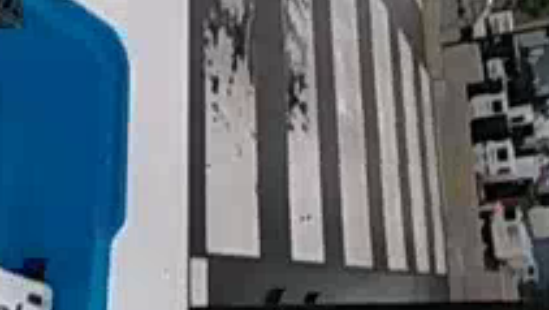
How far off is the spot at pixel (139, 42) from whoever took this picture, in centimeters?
48.4
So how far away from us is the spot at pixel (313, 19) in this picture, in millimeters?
3163
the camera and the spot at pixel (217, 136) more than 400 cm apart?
No
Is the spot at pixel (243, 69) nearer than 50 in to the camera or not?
No
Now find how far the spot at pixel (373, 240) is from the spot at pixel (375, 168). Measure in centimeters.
53.9
